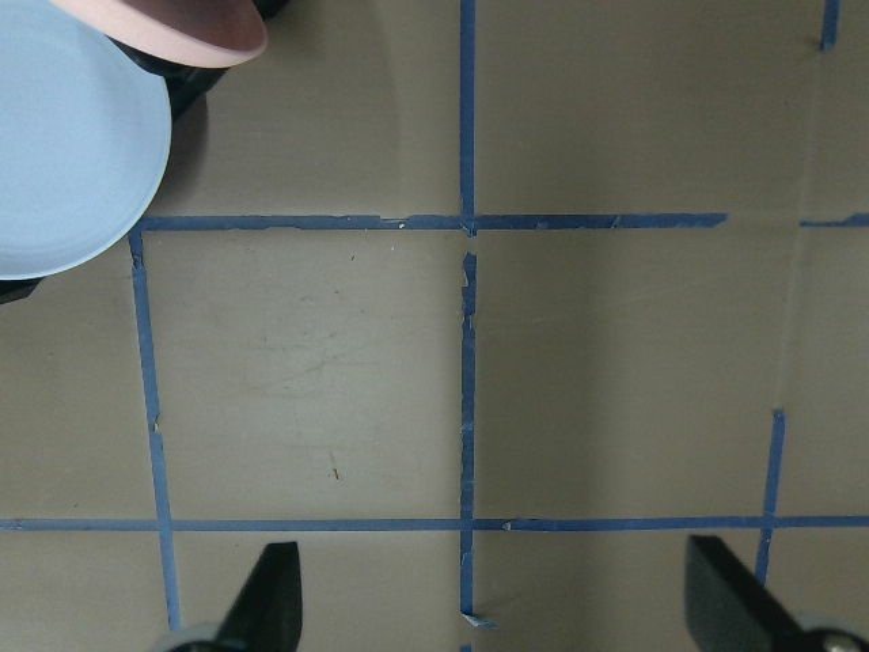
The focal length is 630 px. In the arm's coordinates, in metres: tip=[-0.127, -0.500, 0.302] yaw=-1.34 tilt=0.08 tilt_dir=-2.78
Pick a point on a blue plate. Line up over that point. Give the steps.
Blue plate: at (69, 148)
Going straight down, the gripper lands at: (453, 326)
Offset right in the picture ≈ -0.255 m
Offset up in the picture ≈ 0.132 m
Picture right, in the arm's axes = (cos(yaw), sin(yaw)) = (cos(-1.34), sin(-1.34)) = (0.229, -0.973)
Picture up, in the arm's axes = (-sin(yaw), cos(yaw)) = (0.973, 0.229)
Move = offset right × picture right + offset up × picture up = -0.255 × (0.229, -0.973) + 0.132 × (0.973, 0.229) = (0.070, 0.278) m
Target = tip + move = (-0.127, -0.500) + (0.070, 0.278) = (-0.057, -0.222) m
Length of the move = √(0.070² + 0.278²) = 0.287 m
Lined up before moving (within 0.02 m)? 0.287 ≥ 0.02, so no
